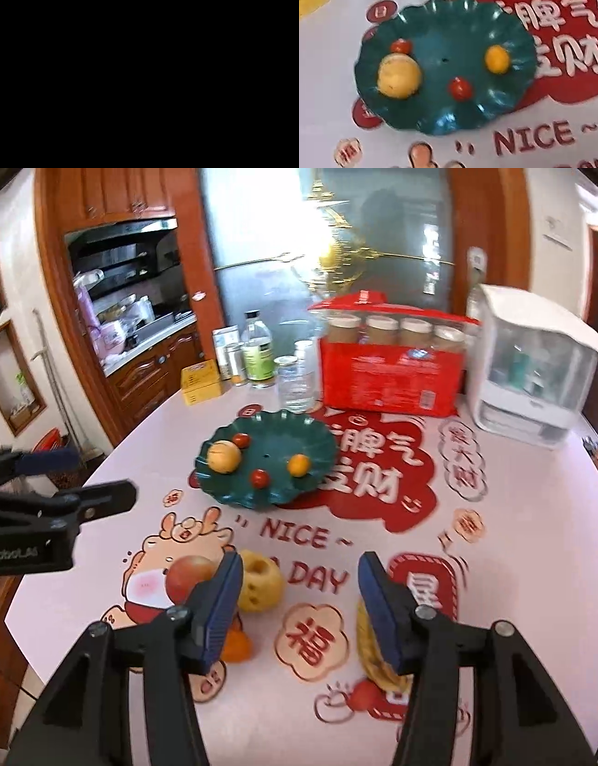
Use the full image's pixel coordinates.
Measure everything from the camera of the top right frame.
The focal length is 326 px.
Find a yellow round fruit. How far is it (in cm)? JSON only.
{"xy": [399, 79], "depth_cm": 37.3}
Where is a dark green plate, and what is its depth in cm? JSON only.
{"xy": [431, 126], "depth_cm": 35.9}
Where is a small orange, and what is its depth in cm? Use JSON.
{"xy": [497, 60], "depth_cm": 40.1}
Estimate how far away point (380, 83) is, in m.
0.376
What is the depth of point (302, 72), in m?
0.449
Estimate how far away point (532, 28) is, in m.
0.479
